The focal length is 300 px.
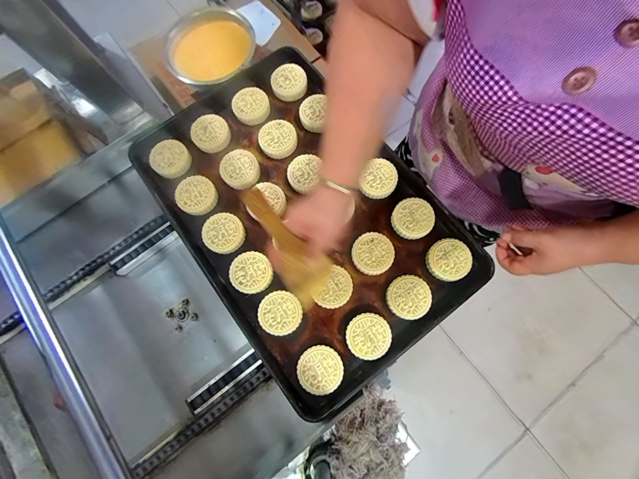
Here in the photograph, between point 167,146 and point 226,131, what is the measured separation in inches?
4.48

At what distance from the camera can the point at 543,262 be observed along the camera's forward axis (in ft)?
1.352

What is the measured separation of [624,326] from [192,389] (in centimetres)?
152.3

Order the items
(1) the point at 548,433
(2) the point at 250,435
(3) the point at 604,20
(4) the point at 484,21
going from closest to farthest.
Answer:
(3) the point at 604,20 < (4) the point at 484,21 < (2) the point at 250,435 < (1) the point at 548,433

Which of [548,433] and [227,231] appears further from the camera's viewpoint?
[548,433]

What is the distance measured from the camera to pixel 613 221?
36.6 centimetres

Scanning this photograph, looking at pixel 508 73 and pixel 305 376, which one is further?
pixel 305 376

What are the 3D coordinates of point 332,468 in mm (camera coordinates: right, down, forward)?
(19, 339, 438)

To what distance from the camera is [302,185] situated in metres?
0.540

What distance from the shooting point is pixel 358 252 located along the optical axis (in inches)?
20.01

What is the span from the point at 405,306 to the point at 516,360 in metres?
0.955

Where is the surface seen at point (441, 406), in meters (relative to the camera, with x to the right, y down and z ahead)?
(0.444, 0.608, 1.081)

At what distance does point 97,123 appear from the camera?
0.634m

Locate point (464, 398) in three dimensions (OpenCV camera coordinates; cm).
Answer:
(53.2, 58.2, 108.6)

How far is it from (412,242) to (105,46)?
0.834m

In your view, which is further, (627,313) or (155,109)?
(627,313)

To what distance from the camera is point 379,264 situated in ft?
1.643

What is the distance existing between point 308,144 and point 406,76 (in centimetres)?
25.8

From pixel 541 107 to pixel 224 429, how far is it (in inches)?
23.41

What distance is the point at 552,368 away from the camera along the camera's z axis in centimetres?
111.4

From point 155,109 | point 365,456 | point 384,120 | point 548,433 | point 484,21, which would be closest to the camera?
point 484,21

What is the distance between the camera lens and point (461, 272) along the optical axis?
1.615ft

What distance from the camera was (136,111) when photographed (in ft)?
2.107
